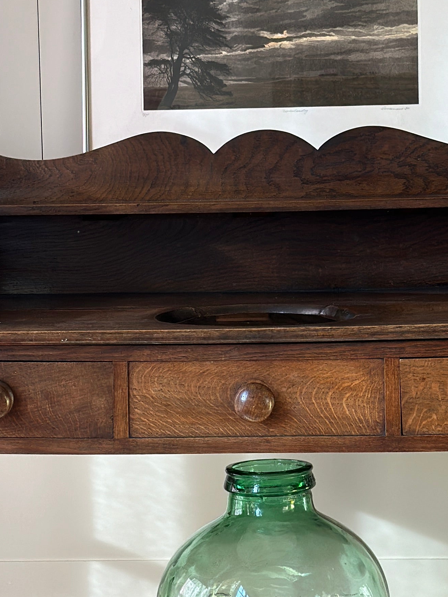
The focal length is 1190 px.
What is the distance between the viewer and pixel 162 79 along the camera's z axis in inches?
100

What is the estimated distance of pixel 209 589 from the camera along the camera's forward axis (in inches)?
75.1

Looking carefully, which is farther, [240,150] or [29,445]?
[240,150]

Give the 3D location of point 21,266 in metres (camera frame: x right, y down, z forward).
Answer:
(-0.38, -0.06, 2.26)

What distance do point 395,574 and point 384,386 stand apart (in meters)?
0.92

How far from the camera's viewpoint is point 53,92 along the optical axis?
260cm

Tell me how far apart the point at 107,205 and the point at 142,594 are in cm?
91

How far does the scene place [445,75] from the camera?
98.8 inches

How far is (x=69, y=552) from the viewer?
8.39ft

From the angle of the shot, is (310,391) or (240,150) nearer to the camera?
(310,391)

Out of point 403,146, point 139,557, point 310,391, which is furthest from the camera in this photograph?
point 139,557

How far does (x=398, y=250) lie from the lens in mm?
2213

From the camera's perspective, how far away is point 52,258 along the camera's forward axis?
2254 millimetres

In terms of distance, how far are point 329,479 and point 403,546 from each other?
0.21 meters

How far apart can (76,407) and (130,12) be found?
1097 mm

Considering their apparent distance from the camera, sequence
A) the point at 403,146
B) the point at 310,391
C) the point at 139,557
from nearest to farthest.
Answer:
1. the point at 310,391
2. the point at 403,146
3. the point at 139,557

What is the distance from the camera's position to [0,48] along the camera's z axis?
2597 millimetres

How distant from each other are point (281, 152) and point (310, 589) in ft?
2.55

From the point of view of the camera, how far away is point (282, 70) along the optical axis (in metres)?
2.54

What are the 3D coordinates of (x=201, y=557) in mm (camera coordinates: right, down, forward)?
(-36, 420, 1945)

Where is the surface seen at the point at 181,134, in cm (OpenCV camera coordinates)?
(-8, -33, 236)

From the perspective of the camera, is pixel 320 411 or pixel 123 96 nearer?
pixel 320 411

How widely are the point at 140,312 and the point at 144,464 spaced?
657 millimetres
